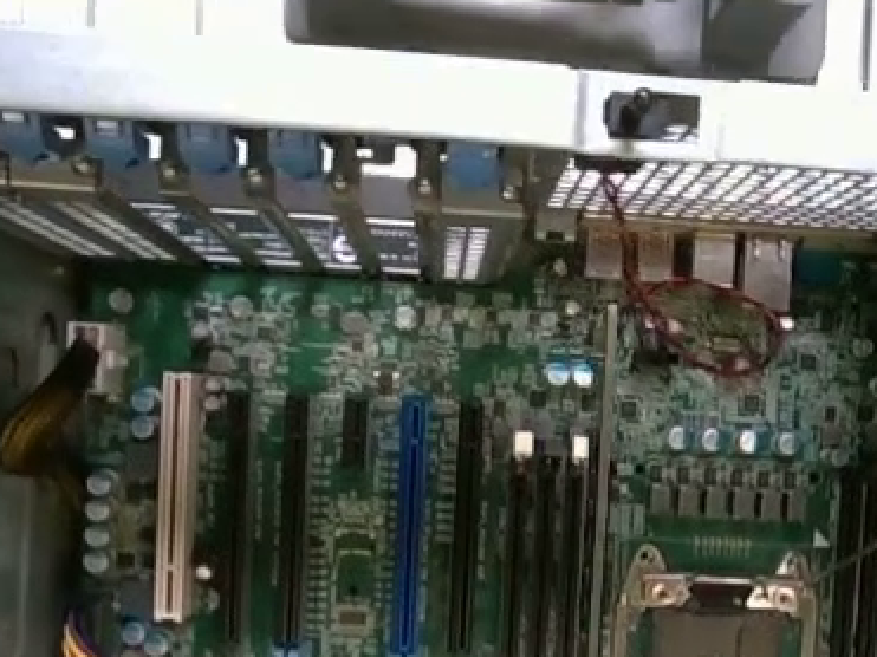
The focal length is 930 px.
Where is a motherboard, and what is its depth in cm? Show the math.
Pixel: (400, 518)
Opposite edges: (78, 578), (833, 551)
Apparent size = √((833 - 78)² + (578 - 551)²) = 755 px
Actual size ≈ 27.8 cm
Distance from the camera = focal length · actual size / apparent size = 930 · 27.8 / 755 = 34.2 cm
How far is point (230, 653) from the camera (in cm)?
33.7
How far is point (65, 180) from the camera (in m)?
0.222
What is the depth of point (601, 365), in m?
0.341
